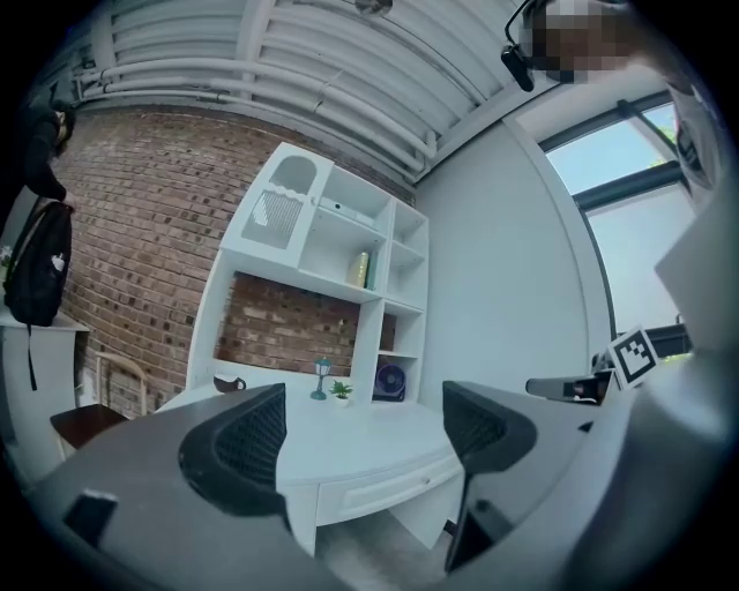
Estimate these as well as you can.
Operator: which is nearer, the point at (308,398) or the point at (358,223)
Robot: point at (308,398)
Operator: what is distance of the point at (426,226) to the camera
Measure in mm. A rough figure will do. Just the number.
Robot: 1127
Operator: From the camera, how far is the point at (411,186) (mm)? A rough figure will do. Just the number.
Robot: 1707
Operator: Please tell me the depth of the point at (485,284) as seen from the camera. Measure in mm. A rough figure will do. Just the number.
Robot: 890
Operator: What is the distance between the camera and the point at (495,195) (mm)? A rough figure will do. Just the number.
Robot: 917
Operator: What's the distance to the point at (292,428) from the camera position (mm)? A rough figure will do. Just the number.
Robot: 423
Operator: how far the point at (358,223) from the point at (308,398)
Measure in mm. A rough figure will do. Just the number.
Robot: 866
